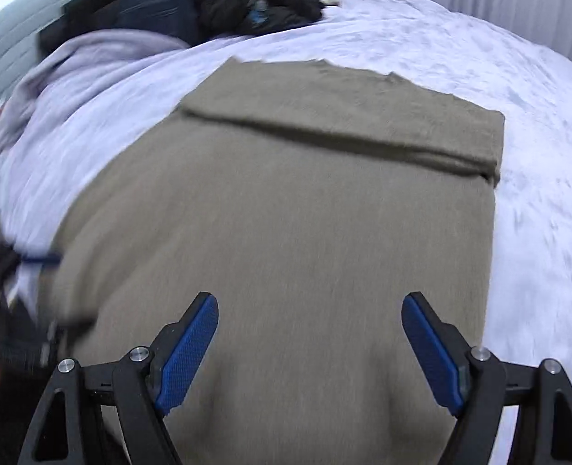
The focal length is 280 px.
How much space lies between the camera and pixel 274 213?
227 mm

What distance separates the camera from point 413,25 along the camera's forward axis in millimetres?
623

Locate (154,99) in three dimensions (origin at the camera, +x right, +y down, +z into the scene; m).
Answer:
(-0.240, -0.234, 0.425)

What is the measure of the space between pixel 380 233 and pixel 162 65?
665 millimetres

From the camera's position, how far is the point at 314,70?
410mm

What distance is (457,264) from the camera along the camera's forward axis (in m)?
0.17

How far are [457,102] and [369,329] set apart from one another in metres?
0.35

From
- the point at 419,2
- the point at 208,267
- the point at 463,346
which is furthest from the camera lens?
the point at 419,2

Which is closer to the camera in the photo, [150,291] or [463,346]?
[463,346]

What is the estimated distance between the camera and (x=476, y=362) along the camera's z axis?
62 millimetres

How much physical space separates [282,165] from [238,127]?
9.6cm

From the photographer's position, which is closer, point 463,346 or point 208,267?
point 463,346

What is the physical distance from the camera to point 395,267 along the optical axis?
0.589 ft

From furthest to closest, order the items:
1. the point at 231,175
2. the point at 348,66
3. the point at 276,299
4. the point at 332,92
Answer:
1. the point at 348,66
2. the point at 332,92
3. the point at 231,175
4. the point at 276,299

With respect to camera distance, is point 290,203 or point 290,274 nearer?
point 290,274

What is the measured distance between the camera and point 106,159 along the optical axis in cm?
31.8

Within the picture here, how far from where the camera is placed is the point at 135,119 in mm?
384

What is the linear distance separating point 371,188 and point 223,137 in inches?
7.11

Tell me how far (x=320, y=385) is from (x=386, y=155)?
0.21m

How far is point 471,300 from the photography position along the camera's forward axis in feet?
0.51

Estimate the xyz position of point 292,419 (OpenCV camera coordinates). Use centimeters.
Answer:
(0.1, 10.3, 13.1)

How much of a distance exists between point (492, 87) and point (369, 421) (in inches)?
21.13

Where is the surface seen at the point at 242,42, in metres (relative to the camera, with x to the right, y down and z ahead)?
(-0.123, -0.485, 0.599)
